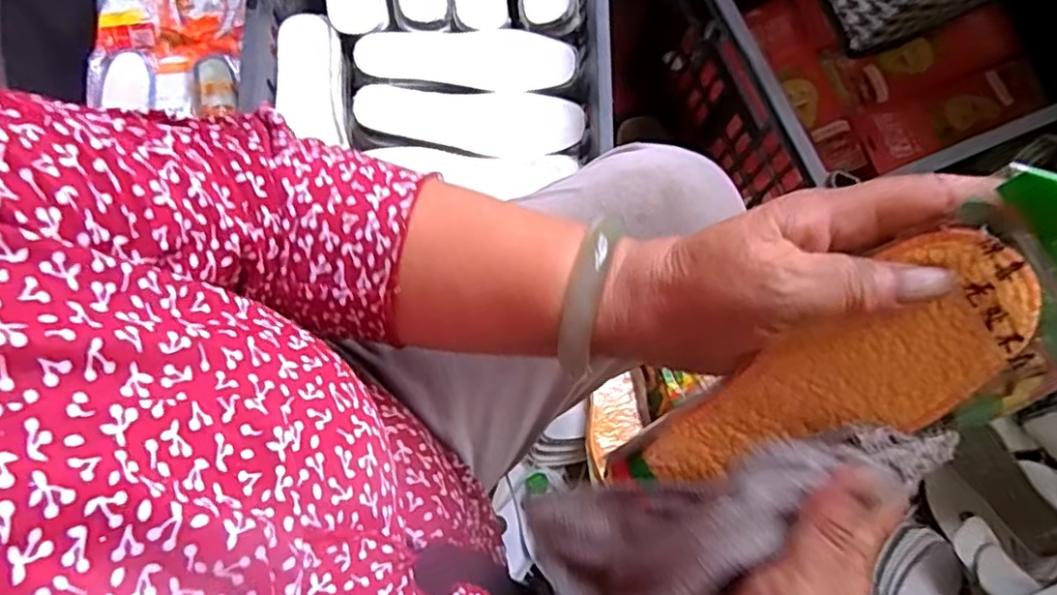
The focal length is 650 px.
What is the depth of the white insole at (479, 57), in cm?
66.9
